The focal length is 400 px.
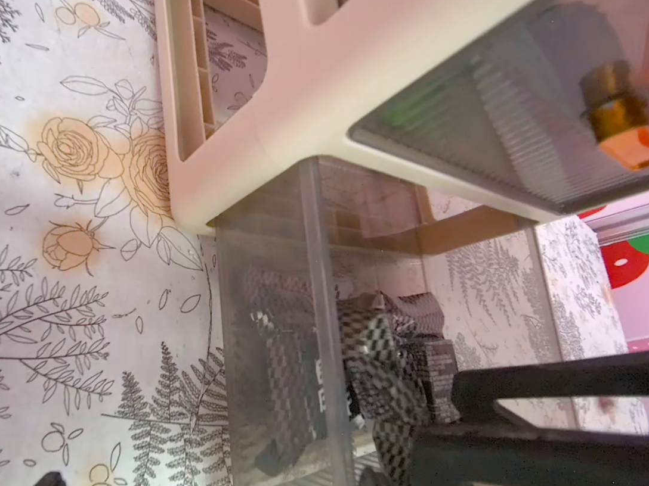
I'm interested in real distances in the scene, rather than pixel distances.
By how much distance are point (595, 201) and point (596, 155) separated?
0.059 metres

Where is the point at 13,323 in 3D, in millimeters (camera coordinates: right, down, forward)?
(-102, 25, 111)

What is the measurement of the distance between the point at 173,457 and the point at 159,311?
52 mm

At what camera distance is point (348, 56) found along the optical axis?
10.0cm

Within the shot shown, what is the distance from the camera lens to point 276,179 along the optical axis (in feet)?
0.437

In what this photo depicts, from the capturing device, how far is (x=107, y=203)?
14.7cm

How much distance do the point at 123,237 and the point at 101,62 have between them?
0.078 metres

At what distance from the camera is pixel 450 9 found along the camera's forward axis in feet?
0.290

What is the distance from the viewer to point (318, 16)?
109 mm

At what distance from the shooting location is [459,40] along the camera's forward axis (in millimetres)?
94

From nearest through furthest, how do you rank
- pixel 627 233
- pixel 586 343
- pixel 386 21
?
pixel 386 21 → pixel 586 343 → pixel 627 233

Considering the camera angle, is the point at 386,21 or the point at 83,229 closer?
the point at 386,21

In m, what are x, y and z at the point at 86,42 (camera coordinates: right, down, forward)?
(-0.105, -0.084, 0.161)

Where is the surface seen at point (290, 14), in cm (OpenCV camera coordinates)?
(-1.0, -5.7, 11.0)

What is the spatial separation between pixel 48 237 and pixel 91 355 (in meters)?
0.044

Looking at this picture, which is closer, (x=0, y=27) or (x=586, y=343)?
(x=0, y=27)

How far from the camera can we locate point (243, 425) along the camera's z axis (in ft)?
0.483

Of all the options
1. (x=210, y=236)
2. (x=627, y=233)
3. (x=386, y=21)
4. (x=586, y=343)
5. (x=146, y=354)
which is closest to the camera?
(x=386, y=21)

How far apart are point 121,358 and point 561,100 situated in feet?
0.517

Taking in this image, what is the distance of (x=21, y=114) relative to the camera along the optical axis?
13.1cm

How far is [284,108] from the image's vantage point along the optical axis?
113mm

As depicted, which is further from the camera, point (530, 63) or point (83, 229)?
point (83, 229)

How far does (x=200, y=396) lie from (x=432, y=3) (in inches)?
5.58
